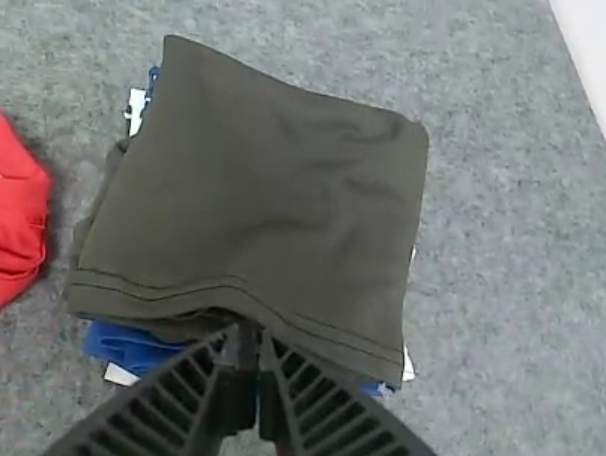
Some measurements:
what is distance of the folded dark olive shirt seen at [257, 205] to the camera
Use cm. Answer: 34.1
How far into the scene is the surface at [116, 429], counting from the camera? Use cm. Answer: 9.9
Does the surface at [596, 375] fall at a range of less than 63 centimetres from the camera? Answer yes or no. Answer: yes
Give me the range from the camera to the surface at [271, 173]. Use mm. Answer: 351
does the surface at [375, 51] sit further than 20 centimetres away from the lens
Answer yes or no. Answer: yes
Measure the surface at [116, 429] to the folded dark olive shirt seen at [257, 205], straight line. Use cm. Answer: 24.6
